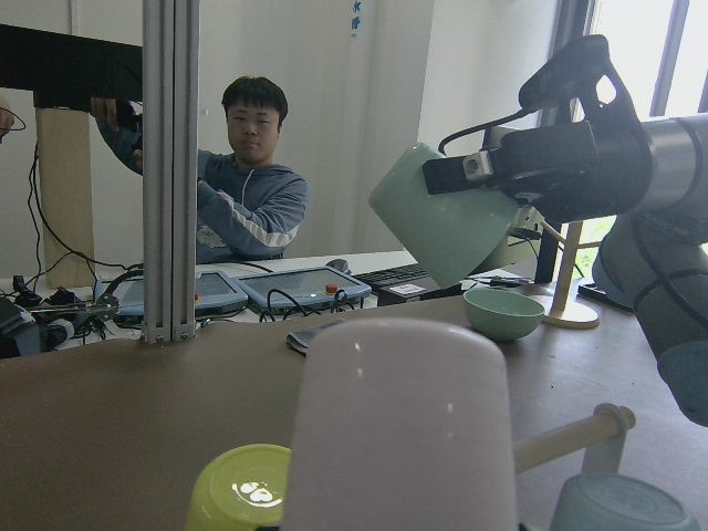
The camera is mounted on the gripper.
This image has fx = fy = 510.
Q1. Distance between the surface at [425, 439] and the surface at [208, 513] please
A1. 14.0 centimetres

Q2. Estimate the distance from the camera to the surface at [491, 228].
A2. 35.7 centimetres

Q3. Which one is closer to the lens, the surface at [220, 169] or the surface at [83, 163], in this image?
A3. the surface at [83, 163]

